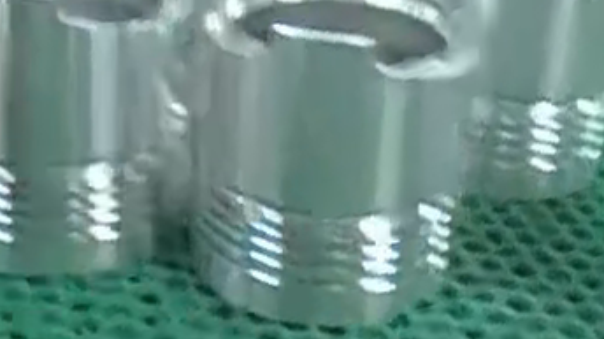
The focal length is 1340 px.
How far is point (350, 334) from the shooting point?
0.410 metres

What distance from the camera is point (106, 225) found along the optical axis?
1.388 ft

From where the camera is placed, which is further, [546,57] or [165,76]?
[546,57]

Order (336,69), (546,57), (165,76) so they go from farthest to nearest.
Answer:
(546,57), (165,76), (336,69)

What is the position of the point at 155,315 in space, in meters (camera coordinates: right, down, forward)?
(-0.045, 0.045, 0.414)

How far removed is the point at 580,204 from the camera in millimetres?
490

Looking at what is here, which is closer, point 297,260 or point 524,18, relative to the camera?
point 297,260

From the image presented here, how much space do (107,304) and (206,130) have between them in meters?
0.069

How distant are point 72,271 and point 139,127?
53 millimetres

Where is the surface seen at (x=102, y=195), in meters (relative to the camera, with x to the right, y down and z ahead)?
(-0.062, 0.008, 0.418)

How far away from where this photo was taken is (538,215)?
0.481 metres

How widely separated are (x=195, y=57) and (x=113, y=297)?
0.261ft

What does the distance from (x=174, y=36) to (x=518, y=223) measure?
14.5 centimetres

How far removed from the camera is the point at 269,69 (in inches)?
15.40

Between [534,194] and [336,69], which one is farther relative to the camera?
[534,194]

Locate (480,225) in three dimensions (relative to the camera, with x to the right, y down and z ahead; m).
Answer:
(0.062, 0.019, 0.463)

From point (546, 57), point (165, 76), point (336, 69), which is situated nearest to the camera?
point (336, 69)

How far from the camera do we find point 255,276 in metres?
0.412

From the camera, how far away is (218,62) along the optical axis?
0.425 m

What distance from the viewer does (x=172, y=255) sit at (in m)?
0.436

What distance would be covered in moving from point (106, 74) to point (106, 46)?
14 millimetres

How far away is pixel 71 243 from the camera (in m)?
0.424

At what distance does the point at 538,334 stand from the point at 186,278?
112mm
